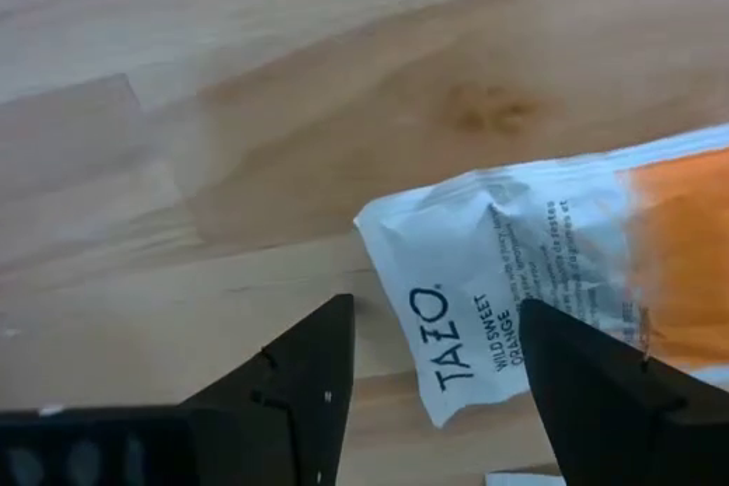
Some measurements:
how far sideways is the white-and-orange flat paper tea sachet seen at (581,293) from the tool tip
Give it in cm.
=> Right: 3.0 cm.
